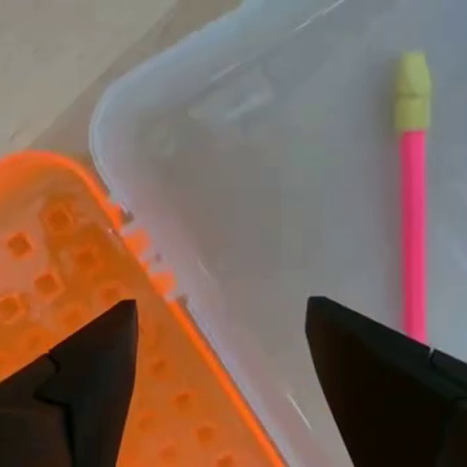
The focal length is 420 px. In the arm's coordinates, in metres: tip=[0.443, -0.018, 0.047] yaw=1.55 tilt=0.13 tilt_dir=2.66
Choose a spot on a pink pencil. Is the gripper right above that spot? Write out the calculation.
Pink pencil: at (411, 222)
Going straight down, the gripper lands at: (201, 261)
Offset right in the picture ≈ 0.076 m
Offset up in the picture ≈ 0.015 m
Picture right, in the arm's axes = (cos(yaw), sin(yaw)) = (cos(1.55), sin(1.55)) = (0.021, 1.000)
Picture up, in the arm's axes = (-sin(yaw), cos(yaw)) = (-1.000, 0.021)
Move = offset right · picture right + offset up · picture up = 0.076 · (0.021, 1.000) + 0.015 · (-1.000, 0.021) = (-0.013, 0.076) m
New position = tip + move = (0.443, -0.018) + (-0.013, 0.076) = (0.430, 0.058) m
Length of the move = √((-0.013)² + 0.076²) = 0.077 m
Lined up (within 0.02 m)? 0.077 ≥ 0.02, so no
